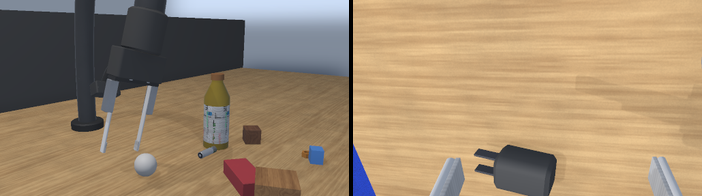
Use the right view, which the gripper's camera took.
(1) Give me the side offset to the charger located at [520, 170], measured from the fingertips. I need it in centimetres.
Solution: left by 2.2 cm
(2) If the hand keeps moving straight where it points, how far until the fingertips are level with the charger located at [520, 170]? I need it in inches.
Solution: 2.3 in
